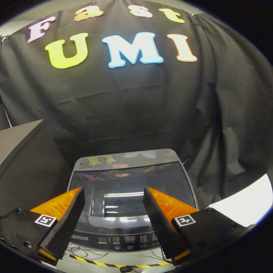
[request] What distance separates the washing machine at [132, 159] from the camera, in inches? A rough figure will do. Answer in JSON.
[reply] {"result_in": 17}
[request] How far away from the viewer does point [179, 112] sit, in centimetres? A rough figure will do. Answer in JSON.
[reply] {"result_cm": 88}
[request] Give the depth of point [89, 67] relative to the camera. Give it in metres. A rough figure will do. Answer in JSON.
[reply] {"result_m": 0.66}
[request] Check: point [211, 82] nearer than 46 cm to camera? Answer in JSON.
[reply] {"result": false}
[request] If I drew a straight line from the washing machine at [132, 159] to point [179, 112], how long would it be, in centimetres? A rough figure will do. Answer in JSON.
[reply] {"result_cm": 64}
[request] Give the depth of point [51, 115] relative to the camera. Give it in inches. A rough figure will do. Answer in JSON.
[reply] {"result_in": 29}
